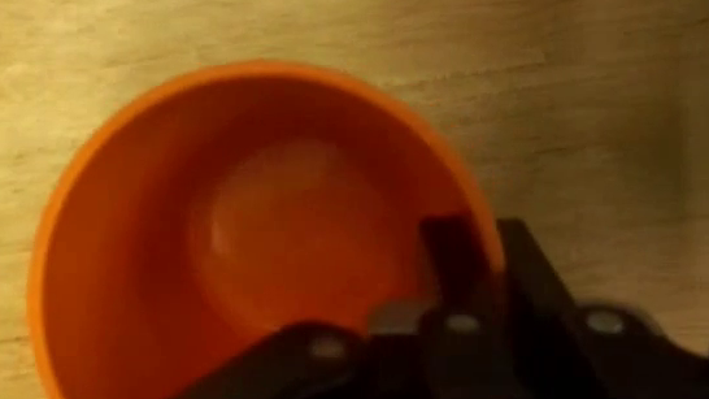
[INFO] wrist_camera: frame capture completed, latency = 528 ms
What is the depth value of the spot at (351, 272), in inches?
8.5
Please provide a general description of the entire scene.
An orange cup is viewed from above on a surface with a light wood grain, and its interior appears empty. The dark jaws of a gripper extend from the lower edge of the image, with one part inside the cup and another just outside its rim.
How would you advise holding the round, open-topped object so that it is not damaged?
It should be gripped gently by its rim, with no more force than is needed to hold it securely.
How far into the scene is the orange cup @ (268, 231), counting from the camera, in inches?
8.4
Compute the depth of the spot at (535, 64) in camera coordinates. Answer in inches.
9.2
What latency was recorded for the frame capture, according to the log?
528 ms
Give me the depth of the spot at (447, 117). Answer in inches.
9.2
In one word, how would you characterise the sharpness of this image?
Blurry
